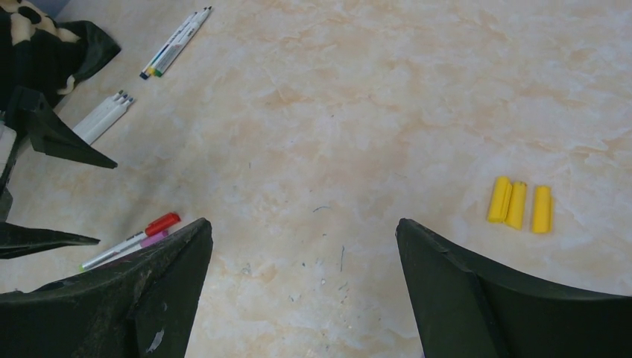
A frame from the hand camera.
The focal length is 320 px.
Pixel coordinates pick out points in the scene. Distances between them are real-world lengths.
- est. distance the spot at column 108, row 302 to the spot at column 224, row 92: 39 cm.
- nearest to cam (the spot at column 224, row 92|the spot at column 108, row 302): The spot at column 108, row 302.
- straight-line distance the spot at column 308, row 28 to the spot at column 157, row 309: 41 cm.
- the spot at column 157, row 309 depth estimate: 9 cm.
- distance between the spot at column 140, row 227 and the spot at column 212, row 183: 11 cm.
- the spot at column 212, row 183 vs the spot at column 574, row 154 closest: The spot at column 574, row 154.
